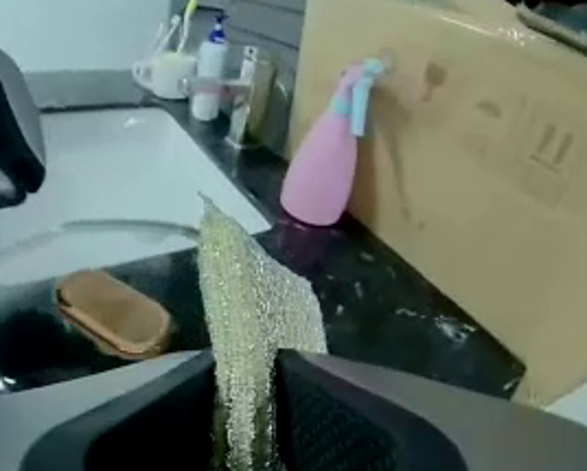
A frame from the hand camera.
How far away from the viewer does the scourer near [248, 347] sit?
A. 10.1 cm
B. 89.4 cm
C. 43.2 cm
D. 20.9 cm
A.
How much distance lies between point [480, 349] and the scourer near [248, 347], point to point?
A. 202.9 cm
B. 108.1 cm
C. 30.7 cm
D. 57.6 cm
C.
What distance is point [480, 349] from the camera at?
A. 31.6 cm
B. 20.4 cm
A.
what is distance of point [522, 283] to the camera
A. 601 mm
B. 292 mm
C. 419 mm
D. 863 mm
B.
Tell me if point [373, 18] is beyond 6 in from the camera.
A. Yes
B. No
A.
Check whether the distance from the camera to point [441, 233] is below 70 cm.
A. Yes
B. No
A.
